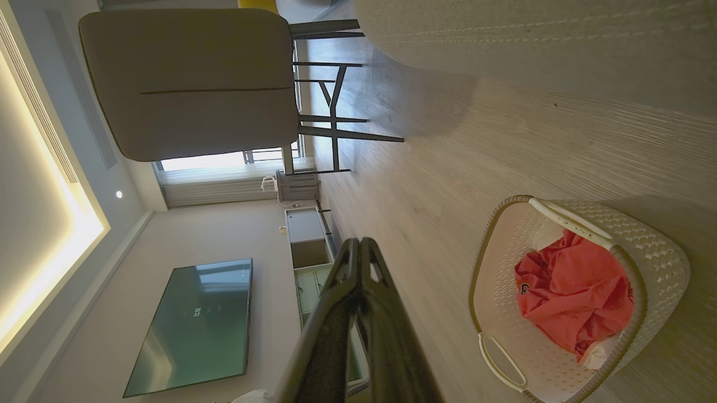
What's the depth to the surface at (x=409, y=184)? (Unit: centimeters)
Answer:
111 cm.
How much deeper does the surface at (x=157, y=177) sit in the image than the surface at (x=391, y=218)? (Unit: centimeters)
Answer:
189 cm.
The surface at (x=240, y=207) to the surface at (x=557, y=75), how far? (Unit: centimeters)
Answer:
361 cm.
Camera distance of the surface at (x=240, y=207)? (Unit: centimeters)
Answer:
342 cm.
Checking: how far is the surface at (x=141, y=250) from my camera right now? (Unit: centimeters)
Answer:
284 cm.
I want to know how far the surface at (x=557, y=75) is from the camera. (Unit: centimeters)
Answer:
18 cm.
I want to know how far the surface at (x=315, y=276) is from the camera. (Unit: centimeters)
Answer:
209 cm.
